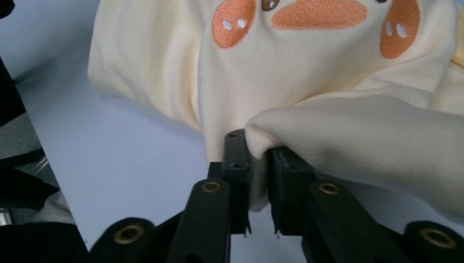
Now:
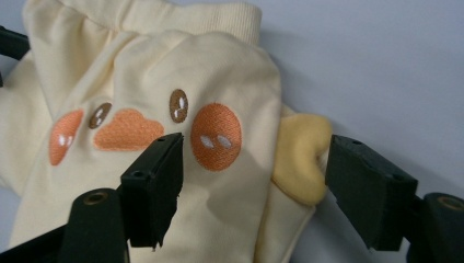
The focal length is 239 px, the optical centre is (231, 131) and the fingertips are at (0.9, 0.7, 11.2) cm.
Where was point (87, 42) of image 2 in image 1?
out of view
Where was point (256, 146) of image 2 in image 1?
[430, 34]
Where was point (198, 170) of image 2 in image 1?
[376, 56]
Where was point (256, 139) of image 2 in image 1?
[430, 28]
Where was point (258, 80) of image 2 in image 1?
out of view
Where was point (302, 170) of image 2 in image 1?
out of view
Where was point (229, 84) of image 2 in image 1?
out of view
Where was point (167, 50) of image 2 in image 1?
out of view
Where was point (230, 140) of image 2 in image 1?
[407, 29]
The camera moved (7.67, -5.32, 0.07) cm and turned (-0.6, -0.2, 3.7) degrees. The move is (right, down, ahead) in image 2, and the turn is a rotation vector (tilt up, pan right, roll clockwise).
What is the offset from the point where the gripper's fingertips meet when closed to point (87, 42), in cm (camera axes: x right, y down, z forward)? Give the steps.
Match in image 1: out of view, so can't triangulate
Depth ~ 19.3 cm
Right of the camera ~ -11.8 cm
Down from the camera ~ -7.3 cm
From the fingertips = (right, down, depth) - fingertips = (-11.8, -7.3, 19.3) - (0.9, 0.7, 11.2) = (-12.7, -8.0, 8.1) cm
If I closed now, would that point be between the fingertips? no
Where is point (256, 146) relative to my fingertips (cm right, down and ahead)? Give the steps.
Match in image 1: (430, 34)
Lens distortion: small
Without the rotation = (430, 34) rotated by (0.6, 0.2, -3.7) degrees = (426, 18)
Shift in x = 426 - 256 = 170 px
Pixels from centre = 426 - 231 = 195 px
Depth = (focal length * move right - pixels from centre * move ahead) / shift = (239 * 7.67 - 195 * 0.07) / 170 = (1833.13 - 13.65) / 170 = 1819.48 / 170 = 10.7 cm
Right of the camera = (x - centre x) * depth / focal length = (256 - 231) * 10.7 / 239 = 1.1 cm
Down from the camera = (y - centre y) * depth / focal length = (146 - 131) * 10.7 / 239 = 0.7 cm
From the fingertips = (right, down, depth) - fingertips = (1.1, 0.7, 10.7) - (0.9, 0.7, 11.2) = (0.2, 0.0, -0.5) cm
If I closed now, would that point be between the fingertips? yes
